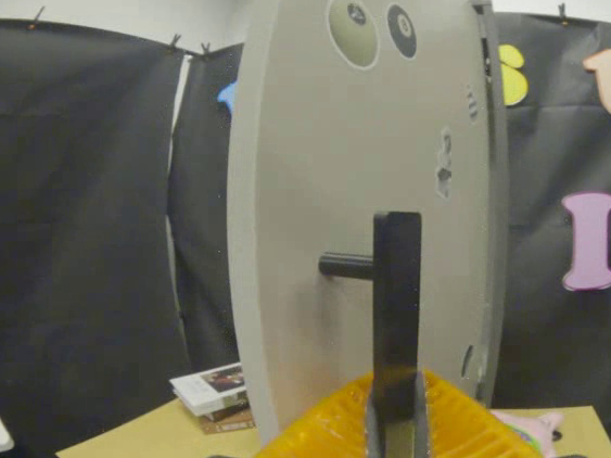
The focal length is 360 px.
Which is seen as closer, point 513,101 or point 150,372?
point 513,101

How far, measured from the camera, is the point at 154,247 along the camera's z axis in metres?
1.249

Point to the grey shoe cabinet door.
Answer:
[351,201]

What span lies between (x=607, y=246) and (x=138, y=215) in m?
1.509

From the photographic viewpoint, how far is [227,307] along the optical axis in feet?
3.968

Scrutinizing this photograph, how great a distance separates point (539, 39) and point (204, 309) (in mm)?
1553

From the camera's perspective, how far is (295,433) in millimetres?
96

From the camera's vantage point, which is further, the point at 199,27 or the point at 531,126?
the point at 199,27

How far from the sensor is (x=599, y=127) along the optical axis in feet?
2.301

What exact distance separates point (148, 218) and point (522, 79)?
134.1 centimetres

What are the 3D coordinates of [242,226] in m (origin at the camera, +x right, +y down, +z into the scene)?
(-0.020, -0.001, 0.113)

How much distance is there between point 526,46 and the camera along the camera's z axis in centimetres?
79.0

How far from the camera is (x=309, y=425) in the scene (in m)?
0.100

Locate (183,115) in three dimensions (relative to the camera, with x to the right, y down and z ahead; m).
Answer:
(-0.510, -0.513, 1.313)

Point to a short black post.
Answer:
[344, 266]

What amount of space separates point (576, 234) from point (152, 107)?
1510 mm

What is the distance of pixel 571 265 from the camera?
77.0 cm

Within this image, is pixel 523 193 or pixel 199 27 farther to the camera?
pixel 199 27

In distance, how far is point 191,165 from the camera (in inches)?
50.41
